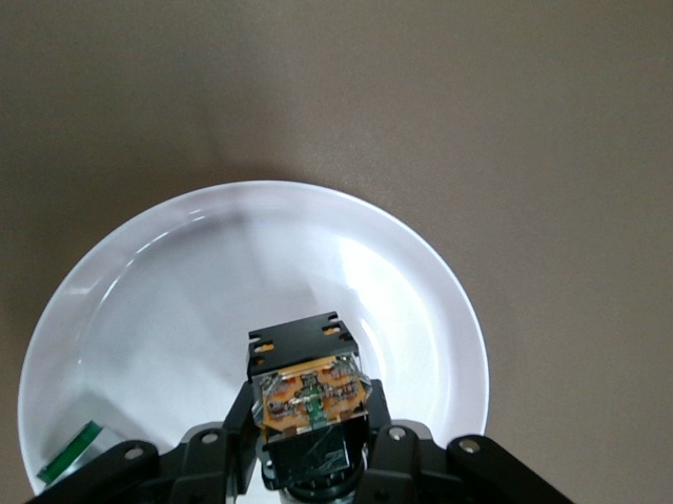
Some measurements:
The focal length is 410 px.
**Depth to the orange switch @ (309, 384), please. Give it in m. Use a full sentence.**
From the viewpoint of this photo, the orange switch @ (309, 384) is 0.130 metres away.

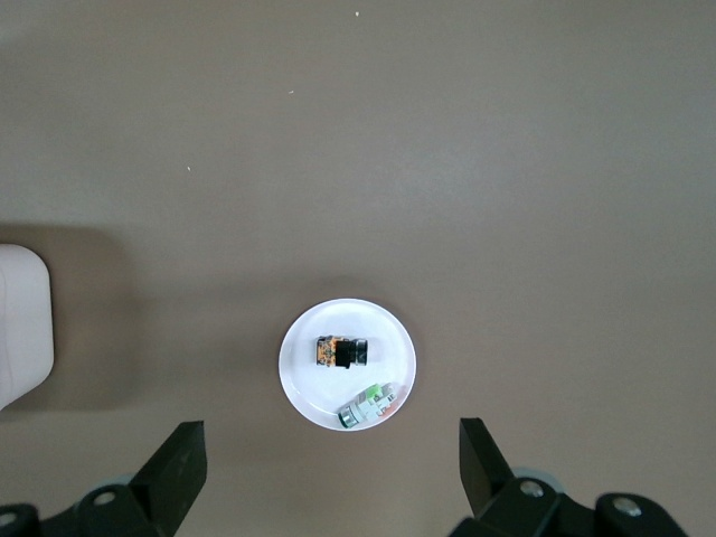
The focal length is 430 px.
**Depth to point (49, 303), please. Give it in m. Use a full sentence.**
From the viewpoint of this photo, point (49, 303) is 0.570 metres away.

